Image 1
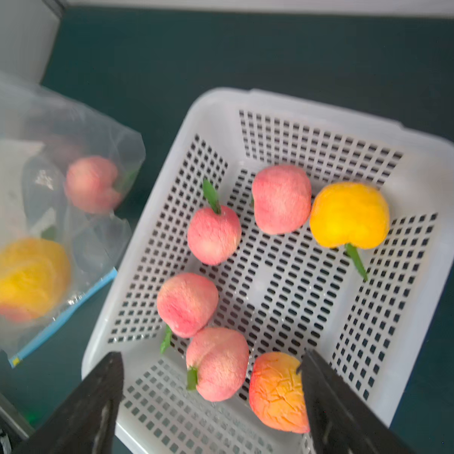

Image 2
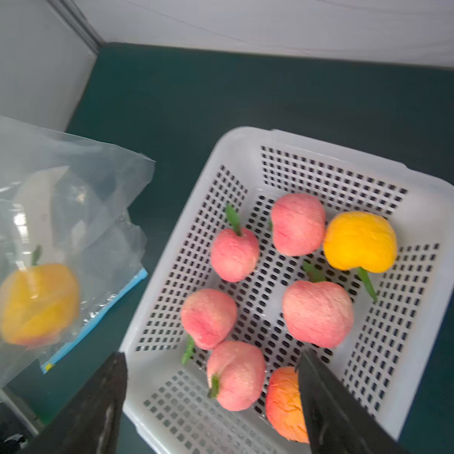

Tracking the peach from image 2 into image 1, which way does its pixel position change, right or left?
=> Left
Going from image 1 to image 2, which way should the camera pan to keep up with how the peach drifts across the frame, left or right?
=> Right
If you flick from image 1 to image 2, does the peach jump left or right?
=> Right
